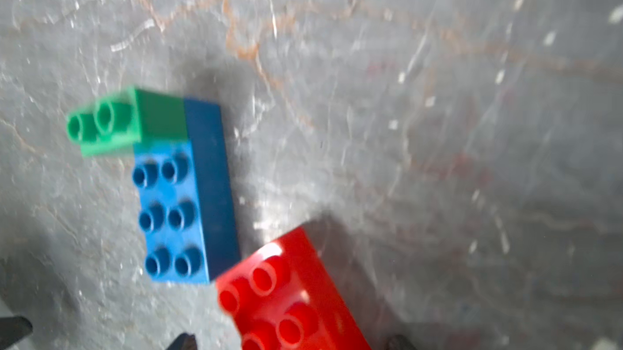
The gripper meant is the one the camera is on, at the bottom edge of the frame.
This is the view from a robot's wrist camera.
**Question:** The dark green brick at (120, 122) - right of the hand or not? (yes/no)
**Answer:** no

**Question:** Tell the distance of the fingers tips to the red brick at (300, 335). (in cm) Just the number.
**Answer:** 1.2

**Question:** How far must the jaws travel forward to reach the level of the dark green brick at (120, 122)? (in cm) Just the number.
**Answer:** 2.4

